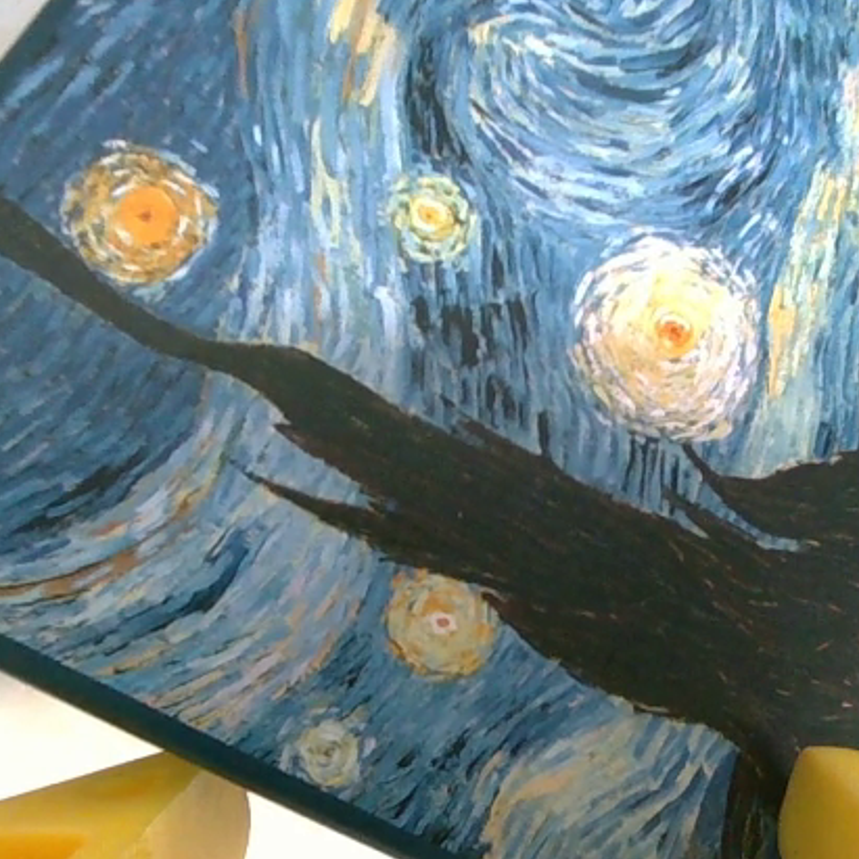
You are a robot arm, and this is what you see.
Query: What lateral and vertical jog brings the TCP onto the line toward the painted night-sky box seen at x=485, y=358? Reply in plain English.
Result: Adjust 0.4 cm to the left and 4.7 cm up.
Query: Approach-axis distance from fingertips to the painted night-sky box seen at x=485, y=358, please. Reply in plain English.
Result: Something like 1.2 cm.
